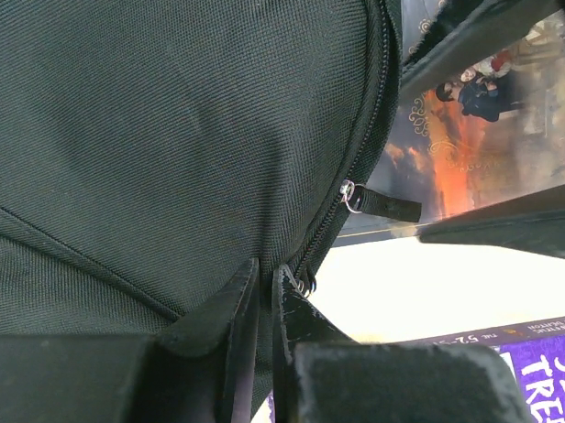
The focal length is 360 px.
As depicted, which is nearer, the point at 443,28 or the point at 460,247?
the point at 443,28

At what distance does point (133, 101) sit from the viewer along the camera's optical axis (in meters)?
0.154

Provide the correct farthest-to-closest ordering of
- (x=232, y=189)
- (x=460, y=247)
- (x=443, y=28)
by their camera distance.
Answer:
(x=460, y=247) → (x=232, y=189) → (x=443, y=28)

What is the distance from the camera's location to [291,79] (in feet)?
0.434

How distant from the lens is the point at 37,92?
0.160 meters

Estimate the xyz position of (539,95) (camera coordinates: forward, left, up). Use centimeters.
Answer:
(17.2, -12.6, 5.7)

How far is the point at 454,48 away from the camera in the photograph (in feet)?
0.387

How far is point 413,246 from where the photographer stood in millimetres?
185

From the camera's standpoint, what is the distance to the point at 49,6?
0.480 ft

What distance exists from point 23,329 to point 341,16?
0.189 meters

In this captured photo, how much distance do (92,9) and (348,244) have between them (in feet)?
0.504

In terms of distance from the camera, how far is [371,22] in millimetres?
126

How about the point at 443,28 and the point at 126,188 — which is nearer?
the point at 443,28

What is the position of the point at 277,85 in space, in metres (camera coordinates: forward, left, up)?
(0.134, 0.002, 0.047)

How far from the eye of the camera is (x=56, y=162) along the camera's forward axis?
0.167m

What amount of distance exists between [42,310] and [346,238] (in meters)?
0.147

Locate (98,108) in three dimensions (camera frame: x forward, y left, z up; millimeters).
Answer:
(159, 82, 46)

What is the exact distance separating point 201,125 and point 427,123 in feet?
0.352

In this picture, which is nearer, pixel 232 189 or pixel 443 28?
pixel 443 28

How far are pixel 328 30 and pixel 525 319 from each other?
0.194 m

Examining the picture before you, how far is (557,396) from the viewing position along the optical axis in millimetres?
190

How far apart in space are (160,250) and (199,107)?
0.070 m

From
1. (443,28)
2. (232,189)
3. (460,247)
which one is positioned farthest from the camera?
(460,247)
